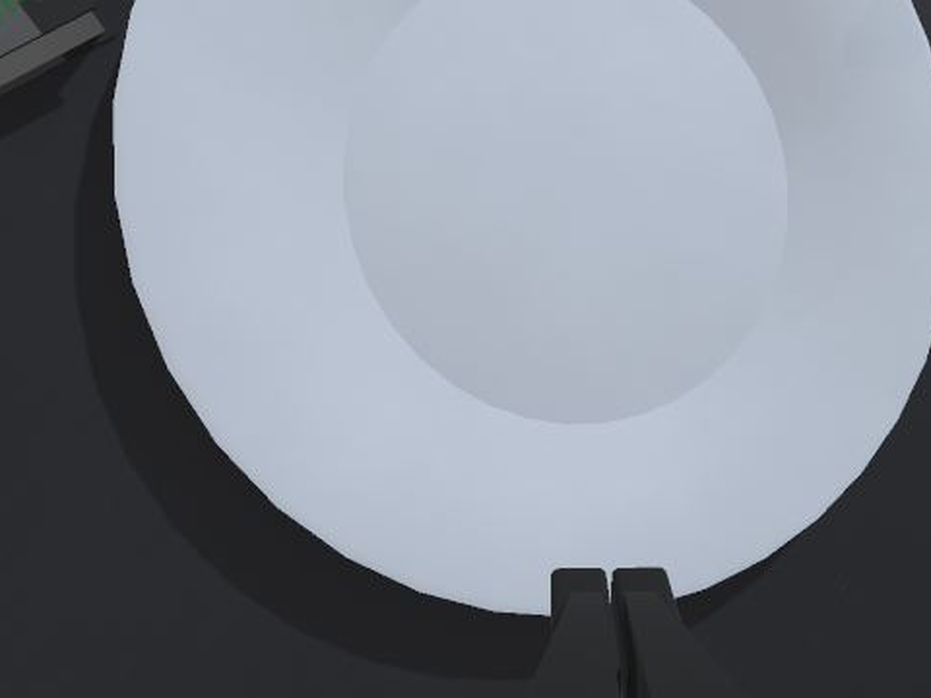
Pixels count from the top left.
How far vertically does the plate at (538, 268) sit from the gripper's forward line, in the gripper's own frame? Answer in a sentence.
The up/down offset of the plate from the tool axis, in the gripper frame, is 1.5 inches up.
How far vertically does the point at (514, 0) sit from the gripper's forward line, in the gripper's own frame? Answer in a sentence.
The up/down offset of the point at (514, 0) from the tool axis, in the gripper frame, is 4.6 inches up.
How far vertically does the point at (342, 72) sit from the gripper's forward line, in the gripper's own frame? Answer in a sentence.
The up/down offset of the point at (342, 72) from the tool axis, in the gripper frame, is 3.7 inches up.
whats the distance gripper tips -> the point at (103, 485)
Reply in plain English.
Straight-line range from the fingertips to the point at (103, 485): 5.9 inches.
